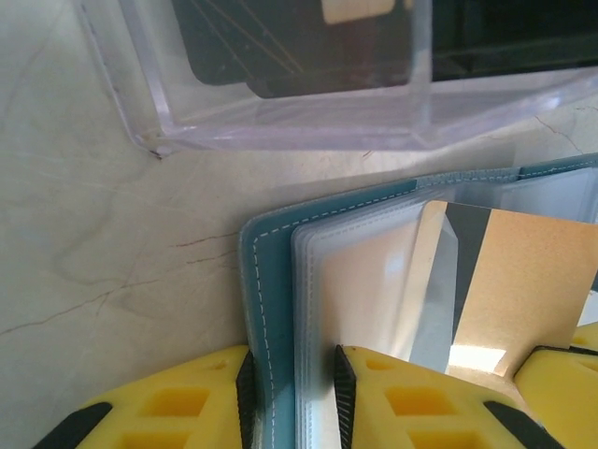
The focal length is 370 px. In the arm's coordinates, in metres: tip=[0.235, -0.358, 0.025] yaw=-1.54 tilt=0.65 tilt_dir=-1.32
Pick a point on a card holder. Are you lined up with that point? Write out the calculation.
Card holder: pixel (265, 281)
Going straight down, the gripper lands at: (296, 364)
Offset right in the picture: about -0.008 m
Offset up in the picture: about 0.025 m
Picture right, in the arm's axes = (cos(yaw), sin(yaw)) = (cos(-1.54), sin(-1.54)) = (0.031, -1.000)
Picture up, in the arm's axes = (-sin(yaw), cos(yaw)) = (1.000, 0.031)
Move = offset right * picture right + offset up * picture up = -0.008 * (0.031, -1.000) + 0.025 * (1.000, 0.031) = (0.025, 0.009) m
Goal = tip + move = (0.235, -0.358) + (0.025, 0.009) = (0.260, -0.349) m
Distance to move = sqrt(0.025^2 + 0.009^2) = 0.027 m
Lined up (within 0.02 m)? 0.027 >= 0.02, so no
